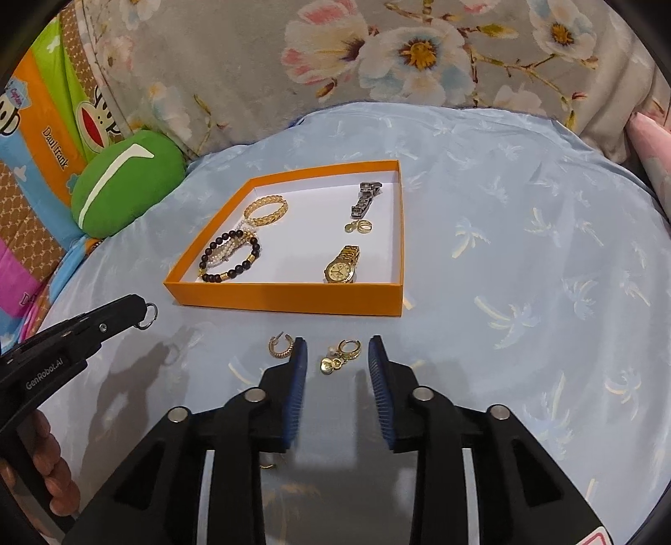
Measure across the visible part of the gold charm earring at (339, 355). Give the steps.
True size ≈ 3.1 cm
Edges: (320, 368), (360, 342)
Size in pixels = √((360 - 320)² + (368 - 342)²) = 48 px
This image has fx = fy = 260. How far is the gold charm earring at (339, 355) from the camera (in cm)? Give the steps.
Distance = focal length · true size / size in pixels = 260 · 3.1 / 48 = 16.8 cm
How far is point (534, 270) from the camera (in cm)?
17.0
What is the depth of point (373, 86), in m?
0.398
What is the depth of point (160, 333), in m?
0.202
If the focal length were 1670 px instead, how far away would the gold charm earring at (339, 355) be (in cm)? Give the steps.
Distance = focal length · true size / size in pixels = 1670 · 3.1 / 48 = 107.9 cm
